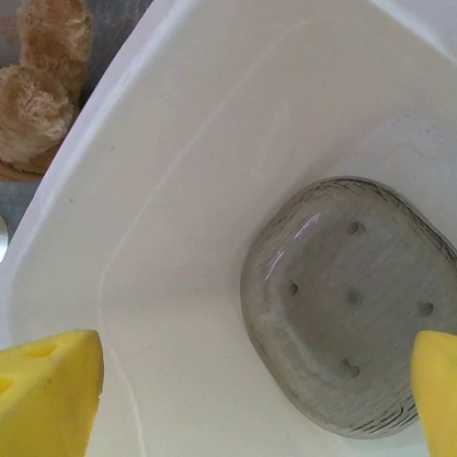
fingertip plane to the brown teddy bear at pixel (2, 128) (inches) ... 10.3
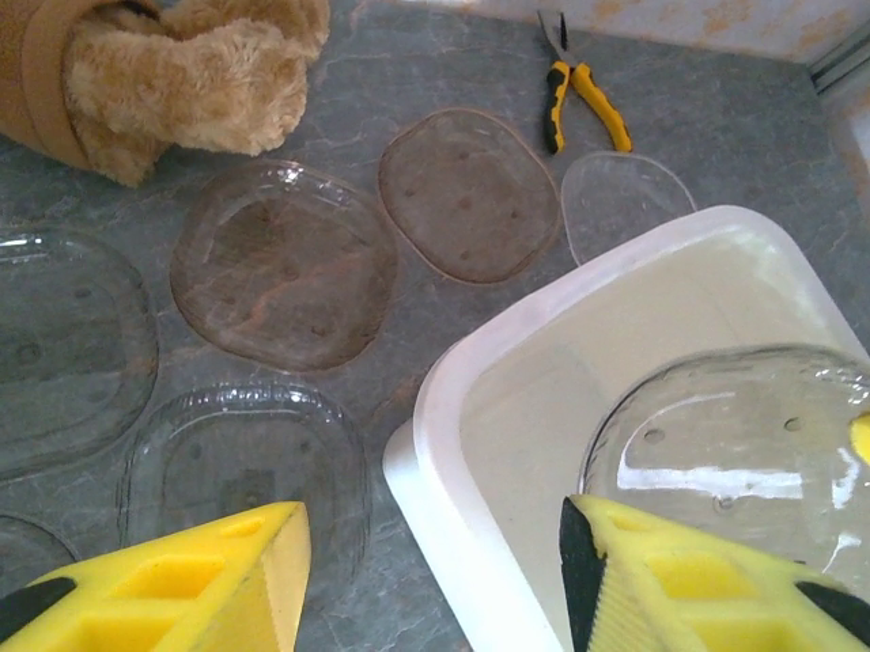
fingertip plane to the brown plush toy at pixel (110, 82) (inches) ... 9.0
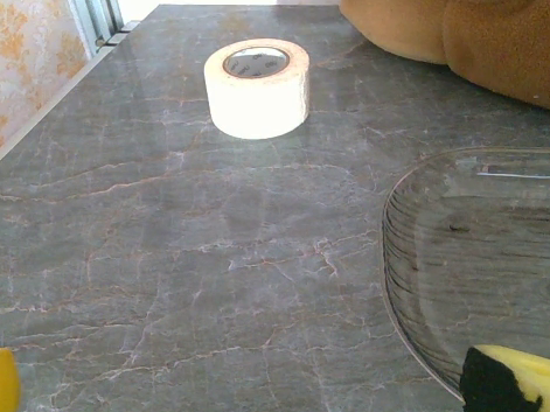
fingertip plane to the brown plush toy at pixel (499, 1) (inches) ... 7.6
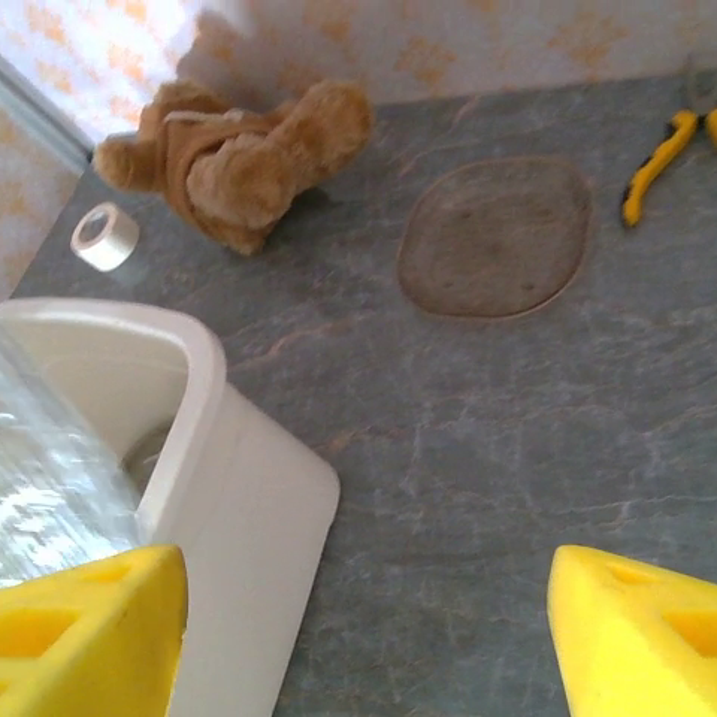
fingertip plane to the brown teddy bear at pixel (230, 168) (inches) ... 14.7
